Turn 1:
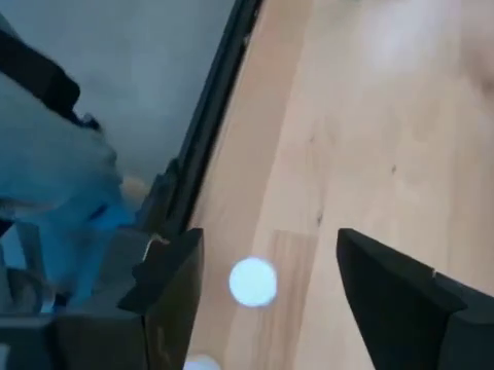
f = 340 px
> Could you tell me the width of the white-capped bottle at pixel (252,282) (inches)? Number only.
1.1
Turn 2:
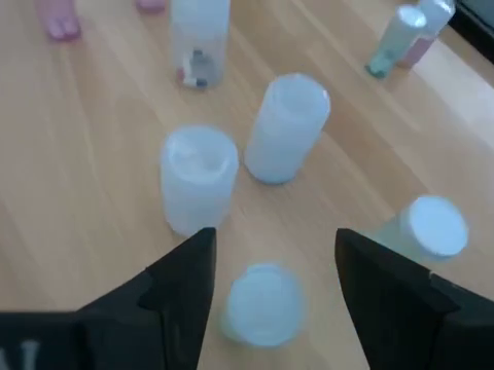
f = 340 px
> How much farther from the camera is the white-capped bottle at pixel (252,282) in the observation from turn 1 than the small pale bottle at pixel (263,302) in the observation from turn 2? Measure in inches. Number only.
2.8
